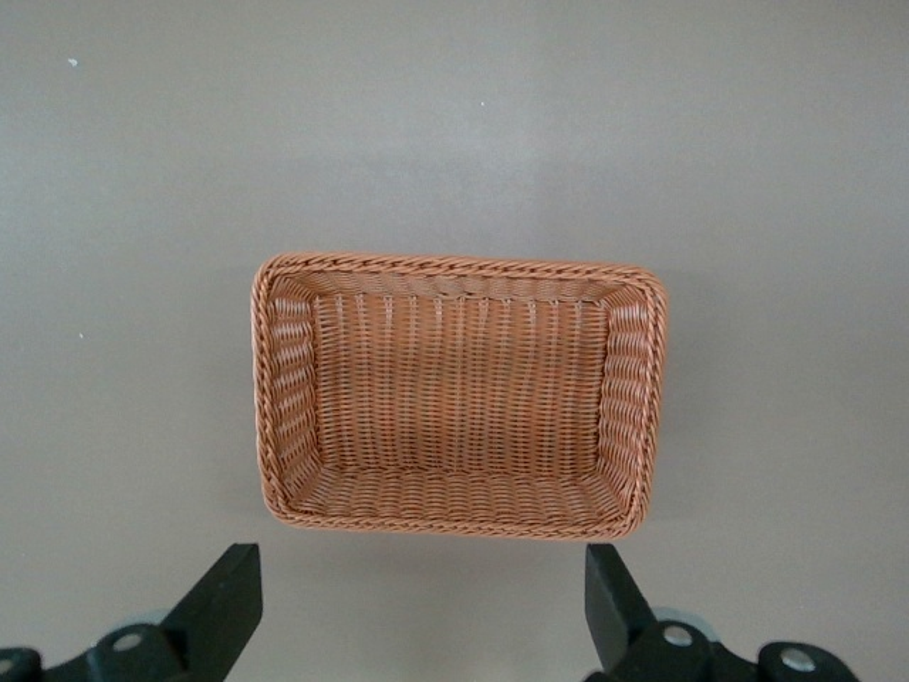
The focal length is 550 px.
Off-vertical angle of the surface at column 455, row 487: 25°
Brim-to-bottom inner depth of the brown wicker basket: 5.9 cm
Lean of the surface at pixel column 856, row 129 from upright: 90°
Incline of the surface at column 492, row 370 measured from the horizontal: 1°
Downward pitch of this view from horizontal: 80°
